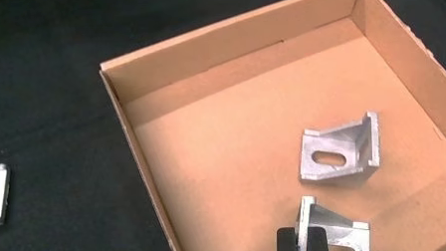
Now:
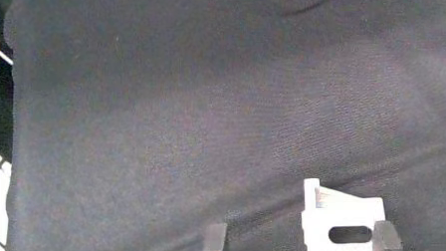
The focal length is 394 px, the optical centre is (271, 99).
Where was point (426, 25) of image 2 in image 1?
[99, 15]
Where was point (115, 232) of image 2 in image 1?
out of view
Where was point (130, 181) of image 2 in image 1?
out of view
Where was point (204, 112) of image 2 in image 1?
out of view
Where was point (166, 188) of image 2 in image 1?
out of view
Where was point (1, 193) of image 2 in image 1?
out of view
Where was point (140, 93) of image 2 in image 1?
out of view
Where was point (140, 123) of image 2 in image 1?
out of view
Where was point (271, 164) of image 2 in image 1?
out of view
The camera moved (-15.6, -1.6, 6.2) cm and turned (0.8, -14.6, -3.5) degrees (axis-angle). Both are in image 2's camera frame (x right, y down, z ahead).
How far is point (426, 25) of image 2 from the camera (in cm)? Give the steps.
Same point in image 1: (99, 15)
Lens distortion: small
Corrected for the turn = (99, 15) rotated by (-0.8, 14.6, 3.5) degrees = (214, 20)
Disparity in x = 214 − 426 = -212 px
Pixels from centre = 214 − 271 = -57 px
Depth = (focal length × move right − pixels from centre × move ahead) / disparity = (394 × (-15.6) − (-57) × 6.2) / (-212) = (-6146.4 − (-353.4)) / (-212) = -5793 / (-212) = 27.3 cm
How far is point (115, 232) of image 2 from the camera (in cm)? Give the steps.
Same point in image 1: out of view, so can't triangulate
Depth by eye ≈ 21.6 cm
